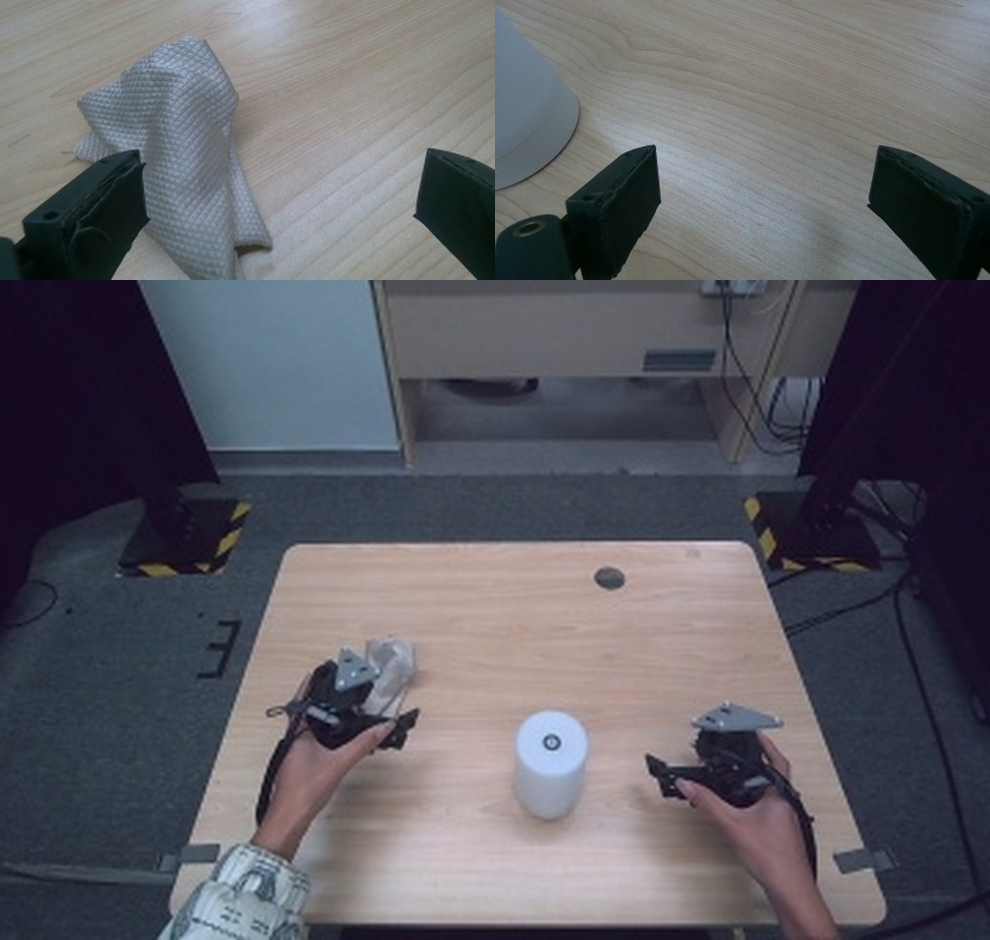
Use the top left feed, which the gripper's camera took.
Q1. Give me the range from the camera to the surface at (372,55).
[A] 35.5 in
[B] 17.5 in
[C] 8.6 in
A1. [C]

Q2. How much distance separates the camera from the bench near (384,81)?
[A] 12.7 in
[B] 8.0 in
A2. [B]

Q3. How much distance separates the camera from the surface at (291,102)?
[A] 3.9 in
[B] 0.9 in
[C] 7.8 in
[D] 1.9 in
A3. [C]

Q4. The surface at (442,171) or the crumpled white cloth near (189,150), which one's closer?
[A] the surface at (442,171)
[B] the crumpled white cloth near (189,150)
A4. [A]

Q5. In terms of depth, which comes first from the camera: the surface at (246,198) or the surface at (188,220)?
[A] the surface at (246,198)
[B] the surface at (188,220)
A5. [B]

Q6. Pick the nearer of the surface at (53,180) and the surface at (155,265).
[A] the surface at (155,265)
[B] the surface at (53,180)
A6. [A]

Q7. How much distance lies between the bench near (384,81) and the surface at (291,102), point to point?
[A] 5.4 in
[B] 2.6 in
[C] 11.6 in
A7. [B]

